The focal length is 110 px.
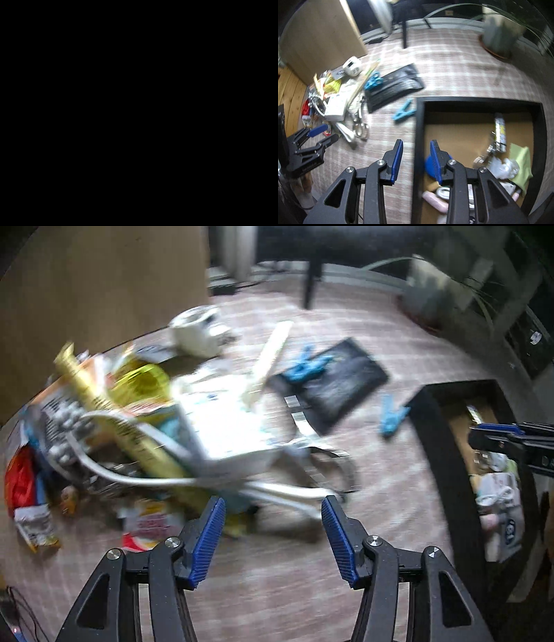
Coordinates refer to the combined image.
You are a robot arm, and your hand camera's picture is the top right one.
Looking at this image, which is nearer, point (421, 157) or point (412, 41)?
point (421, 157)

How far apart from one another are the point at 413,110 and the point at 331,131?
0.262m

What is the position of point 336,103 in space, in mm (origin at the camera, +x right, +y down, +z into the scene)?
(-200, -30, 211)

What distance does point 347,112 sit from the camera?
247 millimetres

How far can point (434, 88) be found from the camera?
223 millimetres

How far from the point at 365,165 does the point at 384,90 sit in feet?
0.582

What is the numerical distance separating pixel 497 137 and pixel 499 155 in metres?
0.043

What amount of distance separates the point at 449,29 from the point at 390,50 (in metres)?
0.229

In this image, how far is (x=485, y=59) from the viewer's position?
22.1 cm

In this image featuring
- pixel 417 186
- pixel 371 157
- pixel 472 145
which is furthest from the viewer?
pixel 371 157

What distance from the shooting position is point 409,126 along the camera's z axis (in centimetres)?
21.0

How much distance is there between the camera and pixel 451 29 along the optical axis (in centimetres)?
27.7

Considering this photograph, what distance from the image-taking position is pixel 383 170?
7.2cm

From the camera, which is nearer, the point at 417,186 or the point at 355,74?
the point at 417,186

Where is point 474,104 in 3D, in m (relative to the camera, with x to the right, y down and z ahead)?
(0.101, -0.019, 0.162)

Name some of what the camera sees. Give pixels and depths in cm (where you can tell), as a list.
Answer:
- blue disc (430, 165)
- black tray (419, 131): 15.7 cm
- green cloth (521, 165)

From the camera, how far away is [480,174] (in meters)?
0.059

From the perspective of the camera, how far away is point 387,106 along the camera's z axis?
0.754ft
